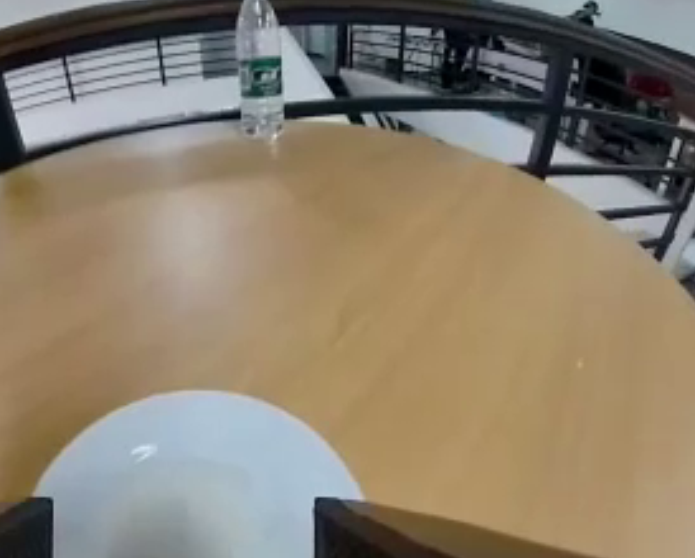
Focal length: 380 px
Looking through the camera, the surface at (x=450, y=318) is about 28.7cm away.
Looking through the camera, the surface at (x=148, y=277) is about 28.3cm away.
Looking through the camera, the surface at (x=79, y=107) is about 396.2cm away.
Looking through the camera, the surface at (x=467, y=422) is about 21.8cm away.
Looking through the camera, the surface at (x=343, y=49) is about 585.3cm away.
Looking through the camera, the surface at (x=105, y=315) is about 24.2cm away.
